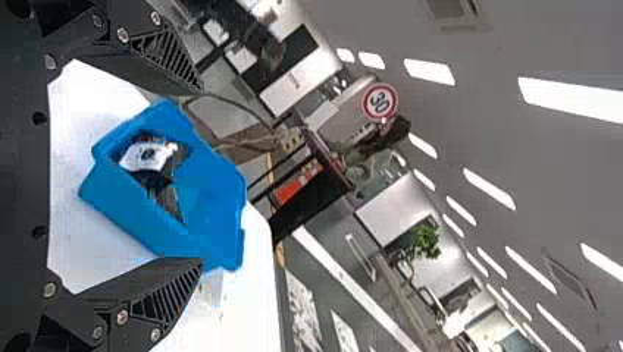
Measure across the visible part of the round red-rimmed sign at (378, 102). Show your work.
Physical span ≈ 43.4 cm
Edges: (362, 102), (397, 102)
Span in the image = 397 - 362 = 35 px
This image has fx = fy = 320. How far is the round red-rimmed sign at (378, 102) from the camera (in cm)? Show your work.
Distance = focal length × physical span / span in the image = 320 × 43.4 / 35 = 396.8 cm
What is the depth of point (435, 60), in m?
4.05
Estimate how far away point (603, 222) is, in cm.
322.9
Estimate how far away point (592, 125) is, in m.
2.55
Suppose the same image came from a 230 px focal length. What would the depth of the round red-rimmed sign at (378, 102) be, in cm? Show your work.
Distance = focal length × physical span / span in the image = 230 × 43.4 / 35 = 285.2 cm
